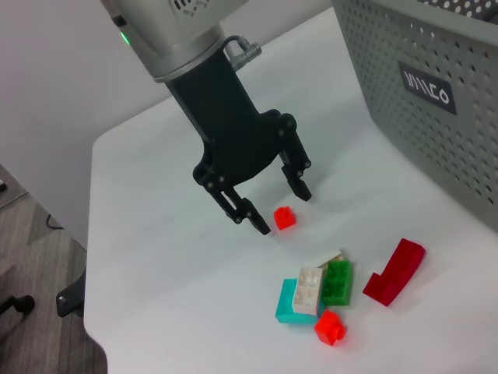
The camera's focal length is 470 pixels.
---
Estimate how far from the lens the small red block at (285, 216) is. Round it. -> 40cm
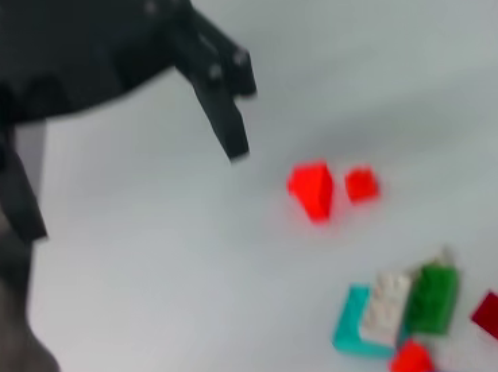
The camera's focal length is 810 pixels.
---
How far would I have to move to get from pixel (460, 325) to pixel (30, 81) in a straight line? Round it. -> 21cm
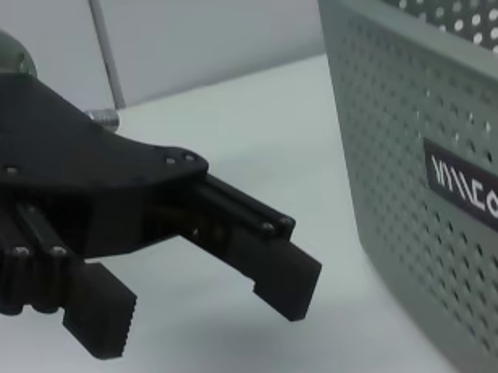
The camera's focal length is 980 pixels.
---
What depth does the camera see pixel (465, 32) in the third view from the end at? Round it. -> 21cm
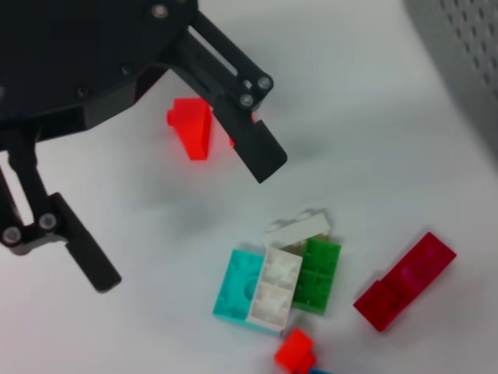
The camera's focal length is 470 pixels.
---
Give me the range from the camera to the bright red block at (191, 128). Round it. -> 24cm
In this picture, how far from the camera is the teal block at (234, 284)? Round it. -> 21cm
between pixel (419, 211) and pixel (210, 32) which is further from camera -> pixel (419, 211)
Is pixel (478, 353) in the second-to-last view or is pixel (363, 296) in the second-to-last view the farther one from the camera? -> pixel (363, 296) in the second-to-last view
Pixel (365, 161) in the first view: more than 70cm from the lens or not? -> no
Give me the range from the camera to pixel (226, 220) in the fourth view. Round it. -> 24cm
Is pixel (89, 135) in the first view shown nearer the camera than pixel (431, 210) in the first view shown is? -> no
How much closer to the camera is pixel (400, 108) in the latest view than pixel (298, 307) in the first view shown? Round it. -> 5cm
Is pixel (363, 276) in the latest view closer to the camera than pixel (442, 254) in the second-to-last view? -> yes
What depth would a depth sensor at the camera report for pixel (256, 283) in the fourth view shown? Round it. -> 21cm
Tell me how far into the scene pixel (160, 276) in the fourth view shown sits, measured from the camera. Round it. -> 23cm
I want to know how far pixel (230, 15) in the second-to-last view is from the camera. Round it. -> 77cm
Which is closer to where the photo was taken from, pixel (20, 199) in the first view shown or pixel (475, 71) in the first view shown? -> pixel (475, 71) in the first view shown
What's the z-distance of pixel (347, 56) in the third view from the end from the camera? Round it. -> 53cm
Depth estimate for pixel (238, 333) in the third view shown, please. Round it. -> 47cm
